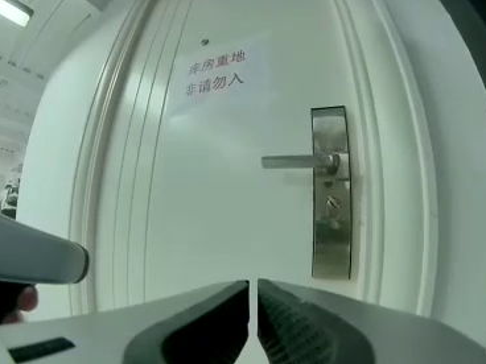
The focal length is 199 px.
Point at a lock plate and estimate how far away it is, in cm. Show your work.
Position in the image: (328, 196)
Opposite edges: (313, 193), (350, 193)
Size in pixels = 350 - 313 = 37 px
Real size ≈ 6.8 cm
Distance from the camera = focal length · real size / size in pixels = 199 · 6.8 / 37 = 36.6 cm
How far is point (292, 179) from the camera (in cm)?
39.1
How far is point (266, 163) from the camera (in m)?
0.351
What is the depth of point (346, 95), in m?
0.373
